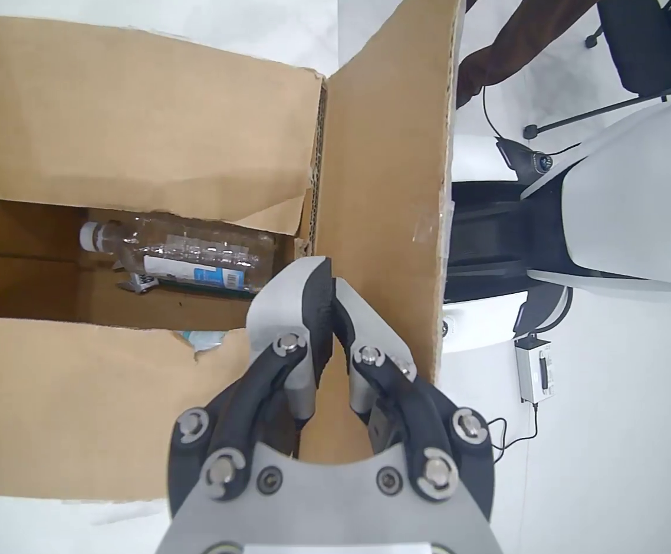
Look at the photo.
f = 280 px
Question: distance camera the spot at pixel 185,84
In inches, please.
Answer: about 6.8 inches

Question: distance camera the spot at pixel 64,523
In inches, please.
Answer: about 11.2 inches

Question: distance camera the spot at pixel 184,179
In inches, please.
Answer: about 7.1 inches

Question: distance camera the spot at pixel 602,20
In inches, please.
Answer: about 33.1 inches

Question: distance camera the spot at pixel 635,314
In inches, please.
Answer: about 52.6 inches

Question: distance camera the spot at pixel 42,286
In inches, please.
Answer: about 10.2 inches

